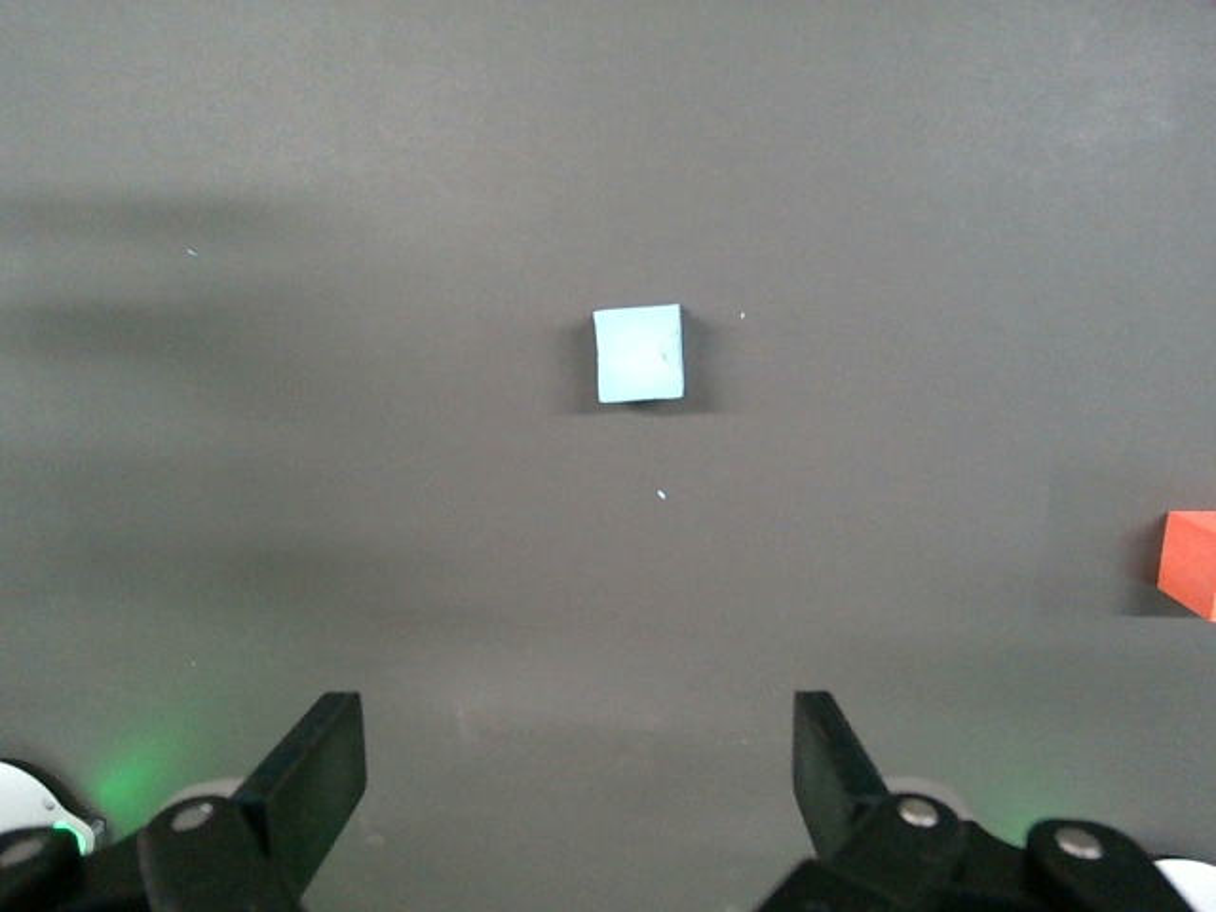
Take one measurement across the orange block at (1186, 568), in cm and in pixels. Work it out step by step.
Actual span ~ 6.8 cm
Edge pixels: (1186, 512), (1186, 607)
Span in pixels = 607 - 512 = 95 px
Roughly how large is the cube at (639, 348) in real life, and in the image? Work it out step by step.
Actual span ~ 6.2 cm
Edge pixels: (636, 308), (643, 399)
Span in pixels = sqrt((643 - 636)**2 + (399 - 308)**2) = 91 px
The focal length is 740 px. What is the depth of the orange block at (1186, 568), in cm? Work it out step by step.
Distance from the camera = focal length * actual span / span in pixels = 740 * 6.8 / 95 = 53.0 cm
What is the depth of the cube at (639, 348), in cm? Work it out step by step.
Distance from the camera = focal length * actual span / span in pixels = 740 * 6.2 / 91 = 50.4 cm
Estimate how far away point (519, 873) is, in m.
0.659
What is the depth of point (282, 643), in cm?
62.8
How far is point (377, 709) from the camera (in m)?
0.634
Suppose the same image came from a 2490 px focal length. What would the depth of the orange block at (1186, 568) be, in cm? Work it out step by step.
Distance from the camera = focal length * actual span / span in pixels = 2490 * 6.8 / 95 = 178.2 cm
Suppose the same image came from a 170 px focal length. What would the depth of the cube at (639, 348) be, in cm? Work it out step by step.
Distance from the camera = focal length * actual span / span in pixels = 170 * 6.2 / 91 = 11.6 cm
